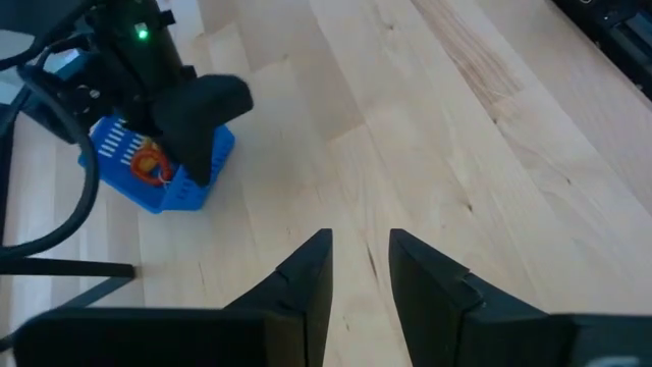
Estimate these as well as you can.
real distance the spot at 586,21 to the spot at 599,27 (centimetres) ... 1
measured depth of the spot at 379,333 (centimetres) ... 25
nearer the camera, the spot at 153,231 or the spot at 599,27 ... spot at 599,27
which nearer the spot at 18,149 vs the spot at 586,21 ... spot at 586,21
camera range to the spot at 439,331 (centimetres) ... 7
